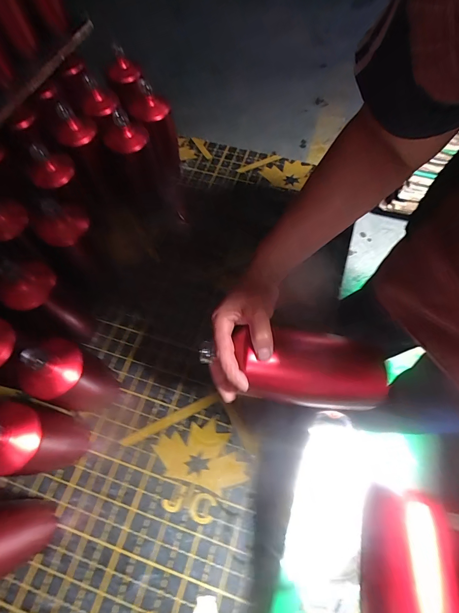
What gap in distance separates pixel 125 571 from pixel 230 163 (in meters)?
0.811

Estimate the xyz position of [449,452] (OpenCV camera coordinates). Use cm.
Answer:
(75.8, 50.4, 112.3)

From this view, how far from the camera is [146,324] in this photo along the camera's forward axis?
618 millimetres

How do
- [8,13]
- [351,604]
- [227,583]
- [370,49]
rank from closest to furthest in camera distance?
[370,49] → [227,583] → [8,13] → [351,604]

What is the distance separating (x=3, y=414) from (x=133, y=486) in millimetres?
230

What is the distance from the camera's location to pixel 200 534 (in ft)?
1.578

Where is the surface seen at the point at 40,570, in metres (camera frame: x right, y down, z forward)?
(-0.267, 0.373, 0.460)

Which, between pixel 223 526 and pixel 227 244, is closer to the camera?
pixel 223 526

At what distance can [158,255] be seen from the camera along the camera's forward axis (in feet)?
2.211

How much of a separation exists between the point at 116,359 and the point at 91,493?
0.211 meters

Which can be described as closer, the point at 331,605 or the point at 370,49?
the point at 370,49

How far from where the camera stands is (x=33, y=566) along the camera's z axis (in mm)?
459

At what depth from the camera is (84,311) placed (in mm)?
605

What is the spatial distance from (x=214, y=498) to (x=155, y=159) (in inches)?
24.58

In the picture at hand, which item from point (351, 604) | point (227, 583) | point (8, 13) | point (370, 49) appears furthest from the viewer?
point (351, 604)

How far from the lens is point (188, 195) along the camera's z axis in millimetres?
746

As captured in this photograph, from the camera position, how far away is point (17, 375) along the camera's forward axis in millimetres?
444

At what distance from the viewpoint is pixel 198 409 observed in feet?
1.807

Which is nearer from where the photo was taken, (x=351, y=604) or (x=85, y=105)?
(x=85, y=105)

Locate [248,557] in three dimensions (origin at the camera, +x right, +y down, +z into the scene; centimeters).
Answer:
(2.7, 36.2, 46.9)

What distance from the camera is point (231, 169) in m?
0.784

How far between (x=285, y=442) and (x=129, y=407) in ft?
0.872

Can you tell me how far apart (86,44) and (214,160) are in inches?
12.85
